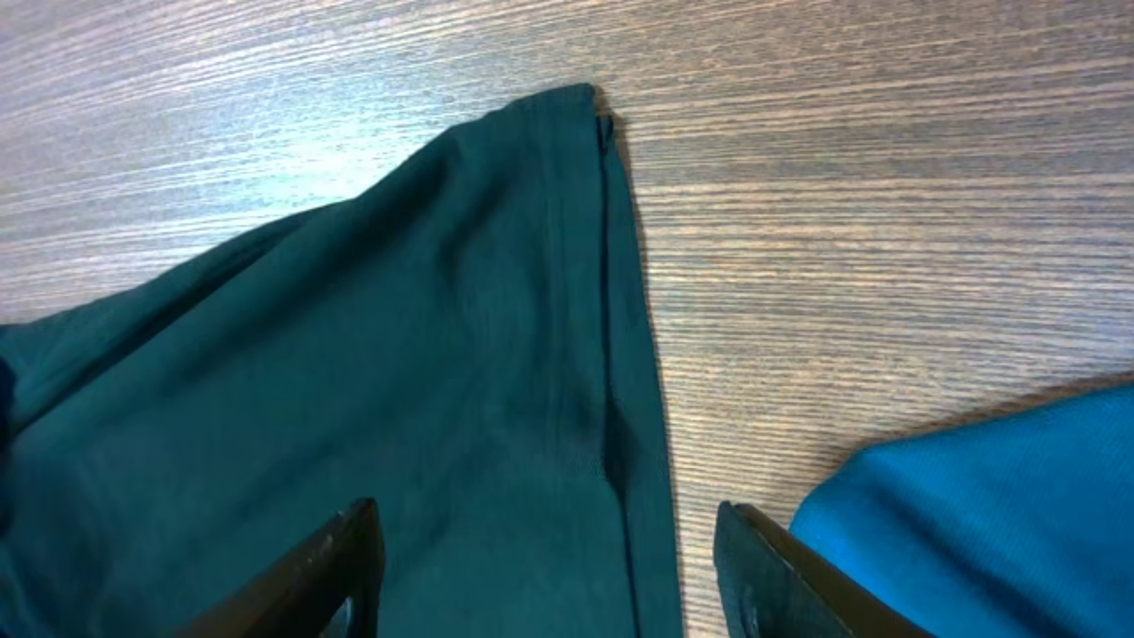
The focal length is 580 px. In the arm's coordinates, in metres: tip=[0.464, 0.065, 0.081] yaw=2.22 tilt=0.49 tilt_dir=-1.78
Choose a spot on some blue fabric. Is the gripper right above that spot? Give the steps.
Blue fabric: pixel (970, 516)
Spot straight below the gripper: (658, 412)
Error right in the image ≈ 0.082 m
Error up in the image ≈ -0.019 m
Image right, in the arm's axes = (cos(yaw), sin(yaw)) = (cos(2.22), sin(2.22)) = (-0.605, 0.797)
Image up, in the arm's axes = (-sin(yaw), cos(yaw)) = (-0.797, -0.605)
Move = error right × image right + error up × image up = 0.082 × (-0.605, 0.797) + (-0.019) × (-0.797, -0.605) = (-0.034, 0.077) m
New position = tip + move = (0.464, 0.065) + (-0.034, 0.077) = (0.430, 0.142) m
Distance to move = √((-0.034)² + 0.077²) = 0.084 m
Lined up (within 0.02 m)? 0.084 ≥ 0.02, so no
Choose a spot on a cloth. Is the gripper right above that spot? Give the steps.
Cloth: pixel (392, 353)
Spot straight below the gripper: (658, 412)
Error right in the image ≈ -0.100 m
Error up in the image ≈ 0.013 m
Image right, in the arm's axes = (cos(yaw), sin(yaw)) = (cos(2.22), sin(2.22)) = (-0.605, 0.797)
Image up, in the arm's axes = (-sin(yaw), cos(yaw)) = (-0.797, -0.605)
Move = error right × image right + error up × image up = -0.100 × (-0.605, 0.797) + 0.013 × (-0.797, -0.605) = (0.050, -0.088) m
New position = tip + move = (0.464, 0.065) + (0.050, -0.088) = (0.514, -0.023) m
Distance to move = √(0.050² + (-0.088)²) = 0.101 m
Lined up (within 0.02 m)? 0.101 ≥ 0.02, so no
